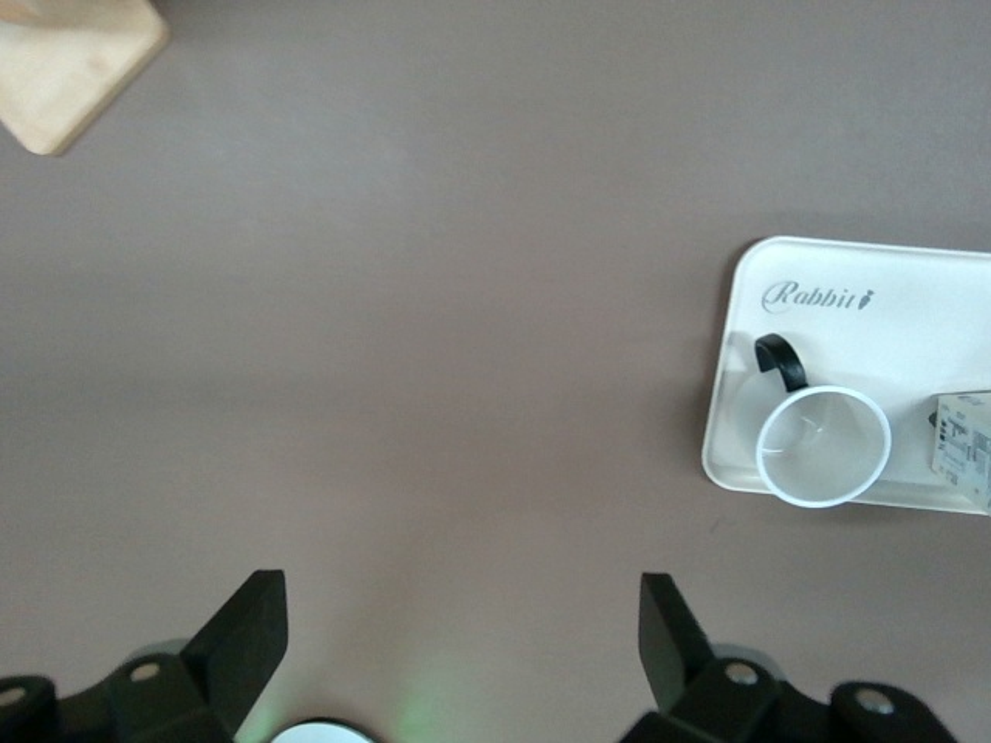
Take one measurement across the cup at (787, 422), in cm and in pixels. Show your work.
Physical size: about 11.8 cm
Opposite edges: (741, 390), (873, 481)
Size in the image = sqrt((873 - 741)^2 + (481 - 390)^2) = 160 px
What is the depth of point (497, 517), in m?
0.56
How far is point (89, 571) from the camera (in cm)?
61.8
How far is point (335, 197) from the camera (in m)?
0.50
